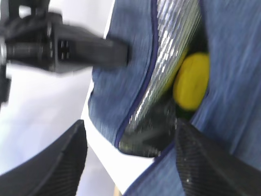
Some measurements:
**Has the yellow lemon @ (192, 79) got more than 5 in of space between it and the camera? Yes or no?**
yes

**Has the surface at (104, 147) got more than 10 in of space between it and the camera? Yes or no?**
yes

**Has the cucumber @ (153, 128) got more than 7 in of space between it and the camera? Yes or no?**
yes

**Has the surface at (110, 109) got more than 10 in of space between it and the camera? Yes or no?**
no

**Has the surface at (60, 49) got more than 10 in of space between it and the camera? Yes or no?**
no

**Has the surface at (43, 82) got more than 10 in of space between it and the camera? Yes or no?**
yes

